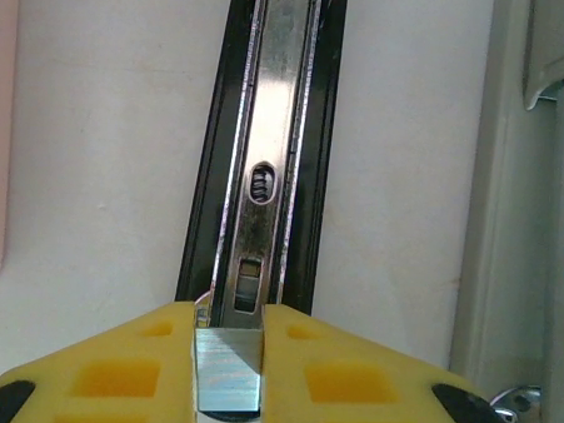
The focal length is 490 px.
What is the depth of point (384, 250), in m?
0.134
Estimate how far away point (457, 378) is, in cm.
6.6
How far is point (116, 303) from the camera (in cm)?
13.8
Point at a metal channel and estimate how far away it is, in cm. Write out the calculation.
Location: (275, 74)
Edge pixels: (243, 89), (304, 98)
Apparent span = √((304 - 243)² + (98 - 89)²) = 62 px
Physical span ≈ 1.4 cm
Depth = focal length · physical span / apparent span = 490 · 1.4 / 62 = 11.1 cm
